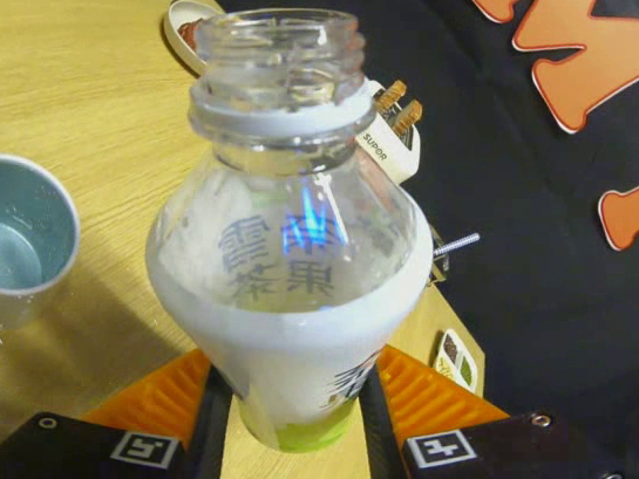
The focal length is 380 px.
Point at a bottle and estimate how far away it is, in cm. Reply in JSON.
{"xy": [290, 243], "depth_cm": 6.9}
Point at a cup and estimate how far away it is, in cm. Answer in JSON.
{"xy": [2, 216], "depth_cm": 17.6}
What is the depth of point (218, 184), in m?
0.073
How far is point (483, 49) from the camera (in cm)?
55.3
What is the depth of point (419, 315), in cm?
57.6
